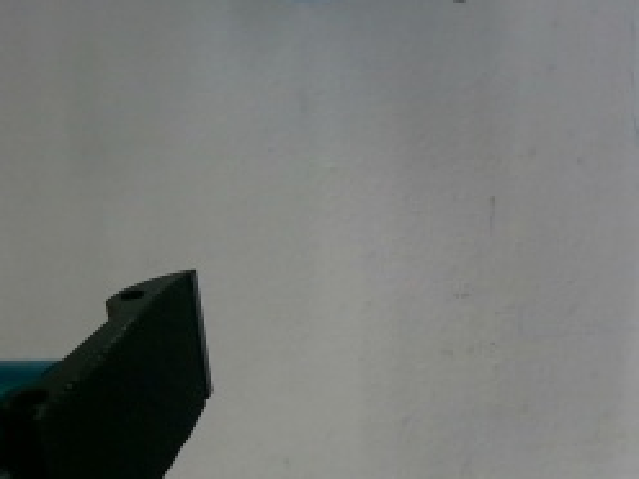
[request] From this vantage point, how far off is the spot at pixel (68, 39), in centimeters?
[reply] 24.4 cm
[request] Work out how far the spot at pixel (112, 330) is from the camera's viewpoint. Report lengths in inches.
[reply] 3.2 in
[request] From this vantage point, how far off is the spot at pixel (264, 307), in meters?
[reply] 0.253 m
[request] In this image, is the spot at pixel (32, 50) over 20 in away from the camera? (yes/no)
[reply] No
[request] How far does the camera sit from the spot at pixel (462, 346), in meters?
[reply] 0.248 m
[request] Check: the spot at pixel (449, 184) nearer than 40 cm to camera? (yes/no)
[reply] Yes
